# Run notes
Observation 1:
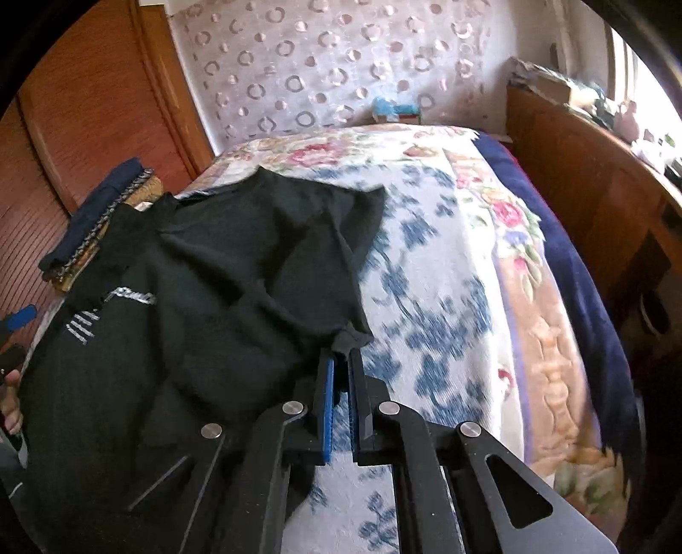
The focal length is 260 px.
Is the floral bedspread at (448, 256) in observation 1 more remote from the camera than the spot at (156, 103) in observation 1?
No.
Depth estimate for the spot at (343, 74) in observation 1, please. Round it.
The camera is 1.35 m from the spot at (343, 74) in observation 1.
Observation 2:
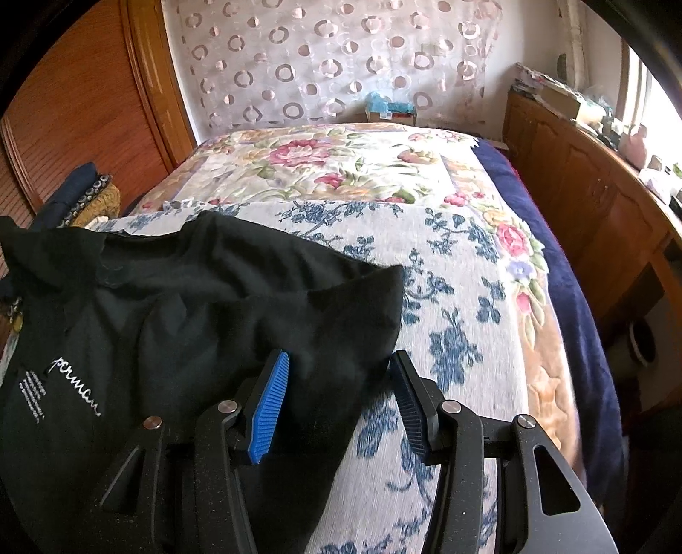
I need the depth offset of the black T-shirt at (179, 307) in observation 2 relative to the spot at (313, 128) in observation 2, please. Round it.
Close to -0.89 m.
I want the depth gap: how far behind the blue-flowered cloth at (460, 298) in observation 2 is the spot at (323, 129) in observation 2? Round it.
The spot at (323, 129) in observation 2 sits 0.86 m further back.
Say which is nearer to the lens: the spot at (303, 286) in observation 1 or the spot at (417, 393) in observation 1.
That's the spot at (417, 393) in observation 1.
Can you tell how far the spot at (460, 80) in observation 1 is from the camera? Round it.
It's about 1.23 m away.
